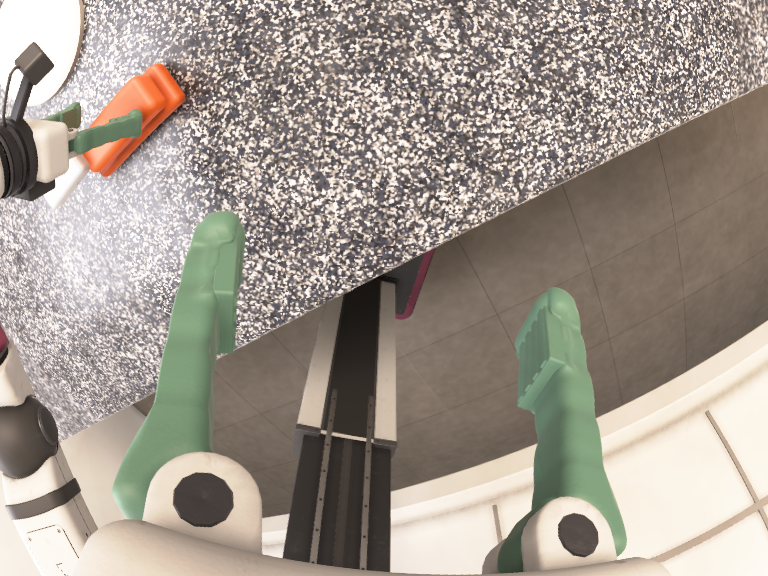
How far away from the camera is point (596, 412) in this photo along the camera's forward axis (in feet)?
6.617

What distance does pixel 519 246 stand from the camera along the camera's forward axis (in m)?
1.472

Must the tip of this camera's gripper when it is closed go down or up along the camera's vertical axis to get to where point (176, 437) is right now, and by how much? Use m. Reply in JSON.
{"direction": "down", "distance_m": 0.027}

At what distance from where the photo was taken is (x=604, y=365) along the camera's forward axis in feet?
5.948

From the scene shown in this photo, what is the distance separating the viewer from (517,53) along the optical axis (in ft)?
1.173

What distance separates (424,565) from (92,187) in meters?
0.991

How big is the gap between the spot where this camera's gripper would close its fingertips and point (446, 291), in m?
1.473

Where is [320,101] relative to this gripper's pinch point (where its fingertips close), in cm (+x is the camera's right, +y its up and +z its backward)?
(-7.1, 19.9, -25.7)

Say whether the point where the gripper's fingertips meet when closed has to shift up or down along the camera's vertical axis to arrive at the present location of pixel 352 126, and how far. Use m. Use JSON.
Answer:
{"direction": "up", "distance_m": 0.174}

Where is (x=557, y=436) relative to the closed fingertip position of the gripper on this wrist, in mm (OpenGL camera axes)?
(39, -37, 50)

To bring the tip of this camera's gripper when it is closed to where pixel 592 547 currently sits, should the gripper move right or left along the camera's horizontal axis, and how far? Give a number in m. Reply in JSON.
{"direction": "right", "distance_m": 0.035}

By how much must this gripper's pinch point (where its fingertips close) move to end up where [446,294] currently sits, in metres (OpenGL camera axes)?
(0.250, -0.028, -1.459)

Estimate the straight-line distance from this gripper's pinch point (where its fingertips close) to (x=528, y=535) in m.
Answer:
0.092

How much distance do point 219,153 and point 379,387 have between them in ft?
2.037

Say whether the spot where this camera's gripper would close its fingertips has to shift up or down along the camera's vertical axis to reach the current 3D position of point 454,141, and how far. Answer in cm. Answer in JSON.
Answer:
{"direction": "up", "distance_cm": 16.0}

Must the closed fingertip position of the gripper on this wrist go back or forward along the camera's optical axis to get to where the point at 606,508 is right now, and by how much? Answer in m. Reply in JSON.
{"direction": "back", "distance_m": 0.071}

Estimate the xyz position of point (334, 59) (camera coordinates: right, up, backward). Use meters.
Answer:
(-0.052, 0.239, -0.368)

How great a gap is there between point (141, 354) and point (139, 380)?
0.078 meters

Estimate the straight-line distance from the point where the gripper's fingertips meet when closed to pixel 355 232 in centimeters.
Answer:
34.9

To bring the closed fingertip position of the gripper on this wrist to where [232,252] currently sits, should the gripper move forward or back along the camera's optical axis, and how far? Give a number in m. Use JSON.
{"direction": "back", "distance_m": 0.028}
